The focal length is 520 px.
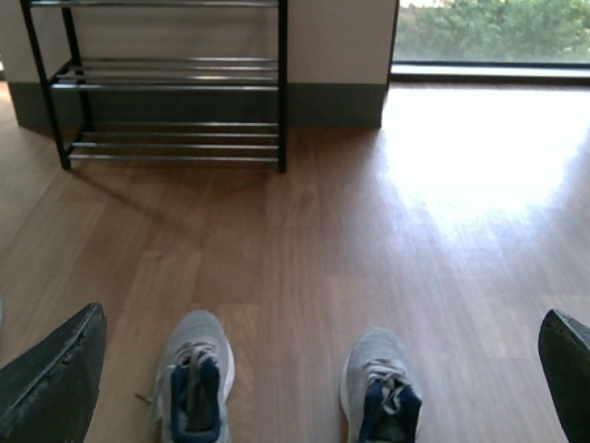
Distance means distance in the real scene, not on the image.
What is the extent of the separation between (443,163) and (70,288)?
2.750 ft

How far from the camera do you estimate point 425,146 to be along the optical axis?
1281 mm

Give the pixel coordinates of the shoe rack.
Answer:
(169, 68)

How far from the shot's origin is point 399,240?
3.153ft

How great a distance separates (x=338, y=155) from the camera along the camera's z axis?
1.235m

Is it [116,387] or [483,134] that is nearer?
[116,387]

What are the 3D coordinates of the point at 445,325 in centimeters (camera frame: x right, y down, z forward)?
(22.5, 15.6, 79.3)

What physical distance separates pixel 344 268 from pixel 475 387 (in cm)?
28.3

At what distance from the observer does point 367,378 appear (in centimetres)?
58.2

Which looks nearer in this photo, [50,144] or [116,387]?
[116,387]

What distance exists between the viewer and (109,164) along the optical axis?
117.6cm

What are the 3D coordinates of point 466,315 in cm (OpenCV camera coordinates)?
(26.2, 14.3, 81.1)

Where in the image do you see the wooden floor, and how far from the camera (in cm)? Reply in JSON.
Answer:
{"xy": [451, 226], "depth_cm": 100.4}

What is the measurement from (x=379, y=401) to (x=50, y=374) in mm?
484

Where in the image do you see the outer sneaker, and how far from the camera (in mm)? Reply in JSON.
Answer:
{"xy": [375, 416], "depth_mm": 516}

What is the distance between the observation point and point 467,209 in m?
1.053

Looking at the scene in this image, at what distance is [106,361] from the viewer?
0.722 metres

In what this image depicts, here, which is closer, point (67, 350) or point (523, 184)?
point (67, 350)

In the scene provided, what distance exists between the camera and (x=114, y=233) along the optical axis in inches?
37.72

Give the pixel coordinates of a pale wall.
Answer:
[340, 3]

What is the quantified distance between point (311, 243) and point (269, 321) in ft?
0.677

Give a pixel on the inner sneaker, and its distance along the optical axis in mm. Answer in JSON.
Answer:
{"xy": [196, 410], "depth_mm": 515}
